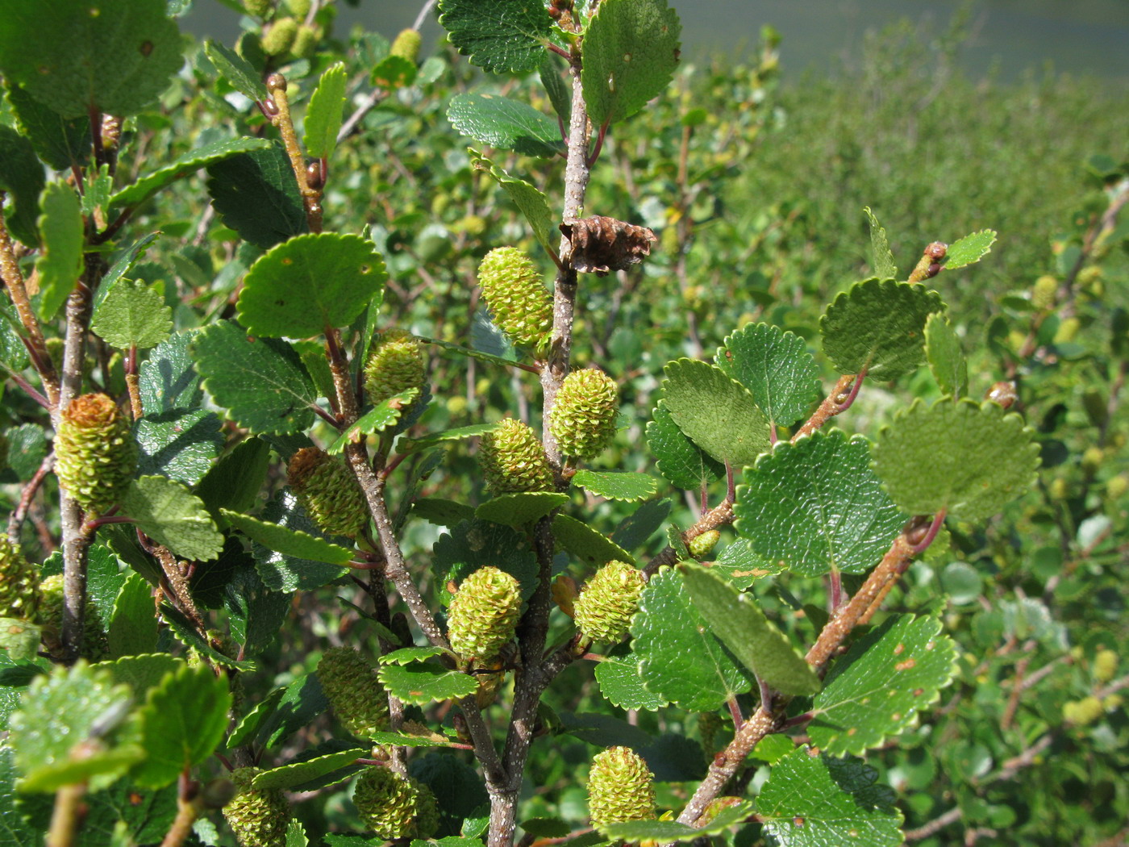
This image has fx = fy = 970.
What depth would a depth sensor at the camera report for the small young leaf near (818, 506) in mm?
112 mm from the camera.
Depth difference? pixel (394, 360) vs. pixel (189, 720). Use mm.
Pixel (394, 360) is farther by 27 mm.
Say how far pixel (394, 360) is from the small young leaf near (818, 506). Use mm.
Straight line: 52 mm.
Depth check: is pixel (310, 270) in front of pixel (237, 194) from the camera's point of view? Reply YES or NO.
YES
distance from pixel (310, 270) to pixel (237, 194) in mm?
That's roughly 29 mm.
